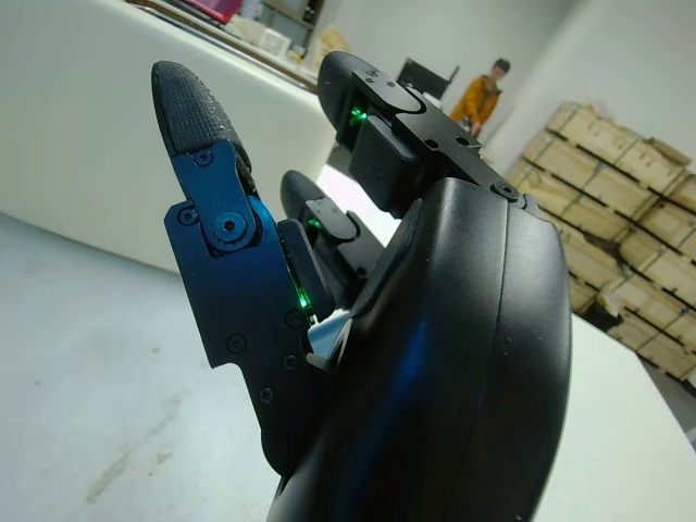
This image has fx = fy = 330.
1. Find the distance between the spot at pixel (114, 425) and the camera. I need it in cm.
17.5
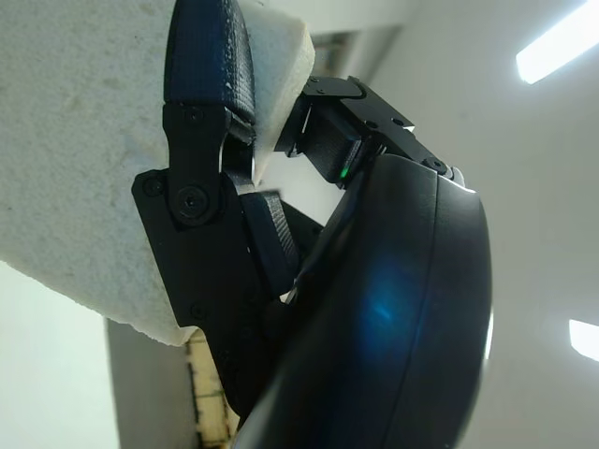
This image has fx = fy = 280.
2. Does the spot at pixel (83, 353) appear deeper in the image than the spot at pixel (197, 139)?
Yes
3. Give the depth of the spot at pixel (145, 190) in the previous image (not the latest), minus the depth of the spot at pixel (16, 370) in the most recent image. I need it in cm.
-12.3
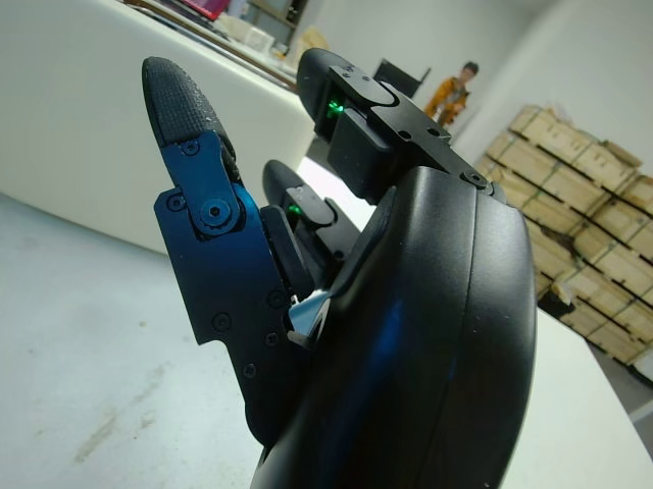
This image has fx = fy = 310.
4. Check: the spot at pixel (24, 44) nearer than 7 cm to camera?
No
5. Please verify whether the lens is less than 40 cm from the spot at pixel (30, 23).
Yes
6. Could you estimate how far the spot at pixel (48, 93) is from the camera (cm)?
19.8
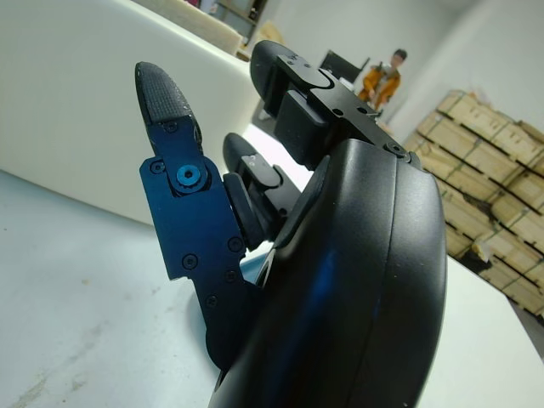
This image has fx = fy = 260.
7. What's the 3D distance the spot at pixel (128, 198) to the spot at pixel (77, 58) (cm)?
11.6
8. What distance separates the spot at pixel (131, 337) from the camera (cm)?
18.1
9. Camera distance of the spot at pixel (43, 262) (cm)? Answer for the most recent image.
19.0
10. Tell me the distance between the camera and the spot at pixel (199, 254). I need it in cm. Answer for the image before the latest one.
6.9
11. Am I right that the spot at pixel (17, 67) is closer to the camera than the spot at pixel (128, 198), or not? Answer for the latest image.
Yes
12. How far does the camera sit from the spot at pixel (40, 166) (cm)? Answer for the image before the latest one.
22.6
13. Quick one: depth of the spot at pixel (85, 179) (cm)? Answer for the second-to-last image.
23.4
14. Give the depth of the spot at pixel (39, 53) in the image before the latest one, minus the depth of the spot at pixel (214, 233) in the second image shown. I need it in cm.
11.2
